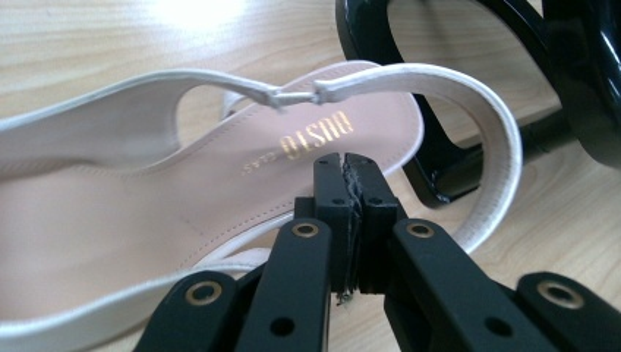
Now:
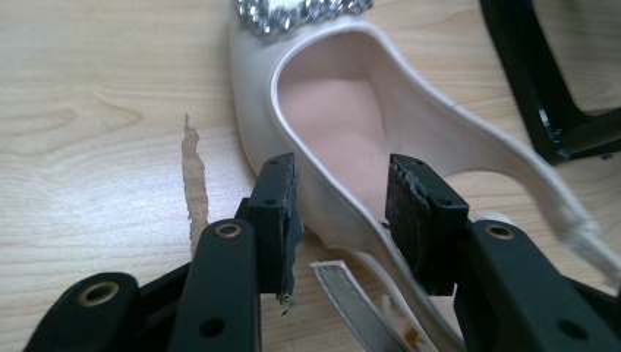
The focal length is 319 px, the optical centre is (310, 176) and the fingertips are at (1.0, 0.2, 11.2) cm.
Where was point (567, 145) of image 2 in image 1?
[444, 189]
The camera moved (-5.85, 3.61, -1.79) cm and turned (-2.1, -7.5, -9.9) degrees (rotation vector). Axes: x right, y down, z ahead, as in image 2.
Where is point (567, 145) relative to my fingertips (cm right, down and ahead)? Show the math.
In image 1: (444, 189)
Lens distortion: small
Without the rotation = (444, 189) rotated by (2.1, 7.5, 9.9) degrees = (492, 206)
Shift in x = 492 - 567 = -75 px
Pixels from centre = 492 - 310 = 182 px
Depth = (focal length * move right - pixels from centre * move ahead) / shift = (319 * (-5.85) - 182 * (-1.79)) / (-75) = (-1866.15 - (-325.78)) / (-75) = -1540.37 / (-75) = 20.5 cm
Right of the camera: about 16.7 cm
Down from the camera: about -2.0 cm
From the fingertips = (right, down, depth) - fingertips = (16.7, -2.0, 20.5) - (1.0, 0.2, 11.2) = (15.7, -2.2, 9.3) cm
Between the fingers? no
